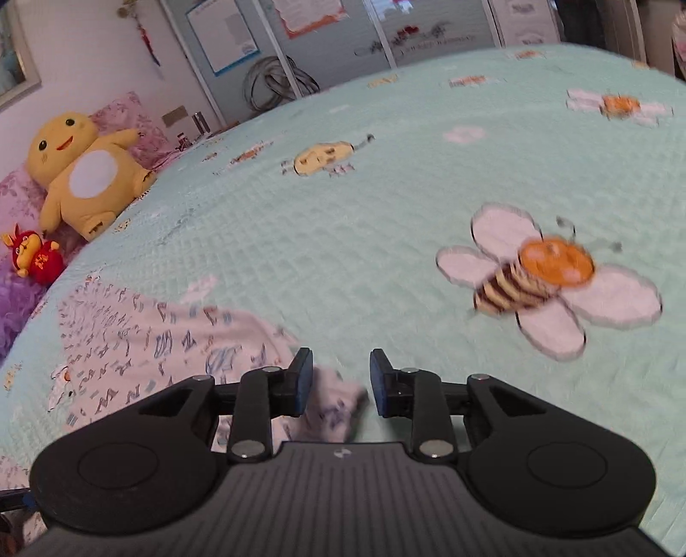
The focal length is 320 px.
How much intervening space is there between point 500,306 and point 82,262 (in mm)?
1046

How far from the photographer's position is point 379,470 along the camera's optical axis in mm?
54

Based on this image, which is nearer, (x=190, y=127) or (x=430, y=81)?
(x=430, y=81)

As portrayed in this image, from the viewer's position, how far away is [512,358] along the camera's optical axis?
0.446ft

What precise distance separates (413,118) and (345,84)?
72.3cm

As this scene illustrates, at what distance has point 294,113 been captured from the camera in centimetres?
85.8

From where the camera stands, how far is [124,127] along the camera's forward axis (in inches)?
47.65

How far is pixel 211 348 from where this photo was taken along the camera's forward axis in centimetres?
22.3

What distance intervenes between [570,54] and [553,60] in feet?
0.45

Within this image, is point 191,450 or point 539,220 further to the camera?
point 539,220

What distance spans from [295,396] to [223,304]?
0.19m

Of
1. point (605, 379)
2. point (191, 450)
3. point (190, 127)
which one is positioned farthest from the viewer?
point (190, 127)

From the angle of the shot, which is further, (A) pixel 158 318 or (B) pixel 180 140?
(B) pixel 180 140

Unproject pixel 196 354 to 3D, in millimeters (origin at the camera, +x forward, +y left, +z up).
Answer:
(224, 115, -56)

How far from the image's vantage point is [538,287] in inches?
6.18

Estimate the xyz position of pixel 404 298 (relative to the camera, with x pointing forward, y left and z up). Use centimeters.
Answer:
(19.0, -3.6, -1.1)

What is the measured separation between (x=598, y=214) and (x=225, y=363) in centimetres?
28.7

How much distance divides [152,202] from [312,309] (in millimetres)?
815

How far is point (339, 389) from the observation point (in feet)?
0.49

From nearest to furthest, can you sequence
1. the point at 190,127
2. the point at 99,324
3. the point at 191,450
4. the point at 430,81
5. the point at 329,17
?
the point at 191,450, the point at 99,324, the point at 430,81, the point at 329,17, the point at 190,127

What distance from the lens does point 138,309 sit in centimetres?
32.2

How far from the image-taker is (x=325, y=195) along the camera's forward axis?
33.8 cm

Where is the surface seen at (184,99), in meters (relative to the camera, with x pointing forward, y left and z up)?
(1.773, 1.134, 1.281)
